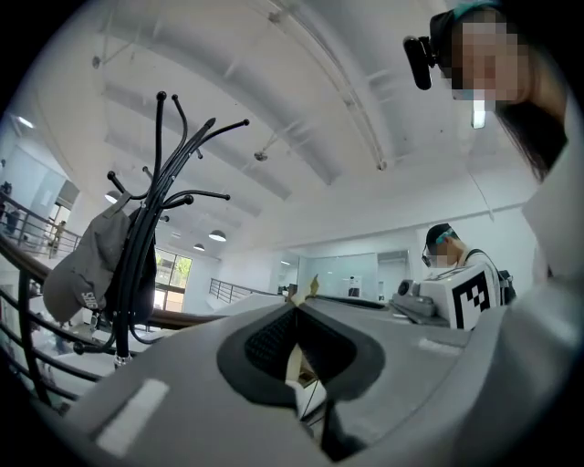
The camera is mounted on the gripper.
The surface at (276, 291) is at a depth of 3.63 m.
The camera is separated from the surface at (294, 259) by 4.80 m.
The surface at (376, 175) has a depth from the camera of 2.34 m.
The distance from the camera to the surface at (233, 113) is 1.74 m.
